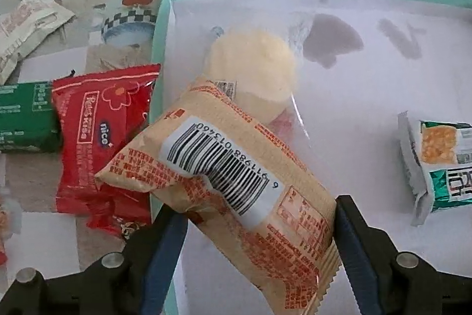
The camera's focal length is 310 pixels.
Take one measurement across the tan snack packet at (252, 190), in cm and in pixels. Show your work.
True size ≈ 4.1 cm
Opposite edges: (212, 240), (288, 148)
Size in pixels = sqrt((288 - 212)^2 + (240 - 148)^2) = 119 px
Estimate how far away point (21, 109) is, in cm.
15.2
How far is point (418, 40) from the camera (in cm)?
22.2
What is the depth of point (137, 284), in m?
0.067
